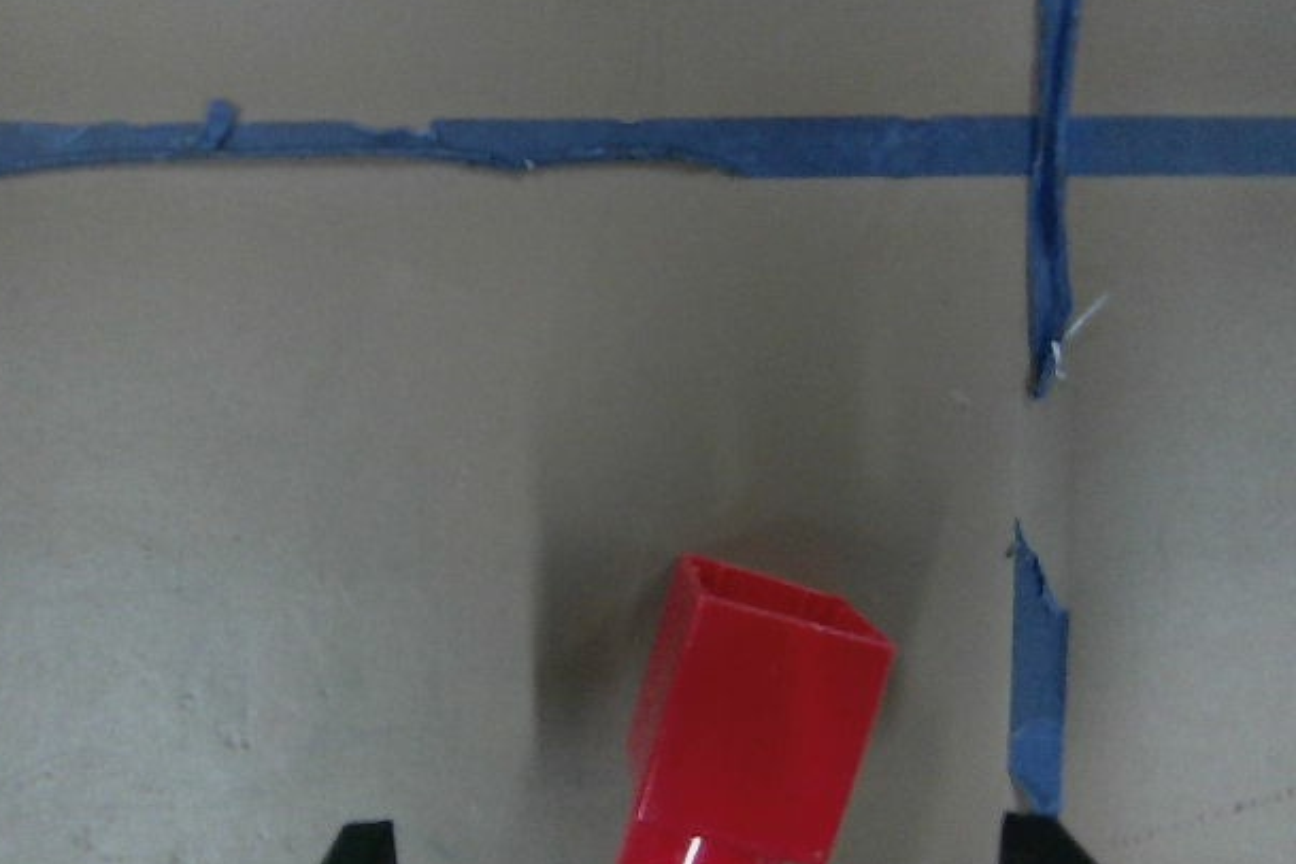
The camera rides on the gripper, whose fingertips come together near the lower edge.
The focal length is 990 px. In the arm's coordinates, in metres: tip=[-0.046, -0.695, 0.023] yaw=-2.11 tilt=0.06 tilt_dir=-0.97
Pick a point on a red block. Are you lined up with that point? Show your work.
Red block: at (765, 684)
Where the gripper would land: (692, 839)
Offset right in the image: about 0.010 m
Offset up in the image: about 0.028 m
Image right, in the arm's axes = (cos(yaw), sin(yaw)) = (cos(-2.11), sin(-2.11)) = (-0.513, -0.858)
Image up, in the arm's axes = (-sin(yaw), cos(yaw)) = (0.858, -0.513)
Move = offset right * image right + offset up * image up = 0.010 * (-0.513, -0.858) + 0.028 * (0.858, -0.513) = (0.019, -0.023) m
New position = tip + move = (-0.046, -0.695) + (0.019, -0.023) = (-0.027, -0.718) m
Length of the move = sqrt(0.019^2 + (-0.023)^2) = 0.030 m
Lined up (within 0.02 m)? 0.030 >= 0.02, so no
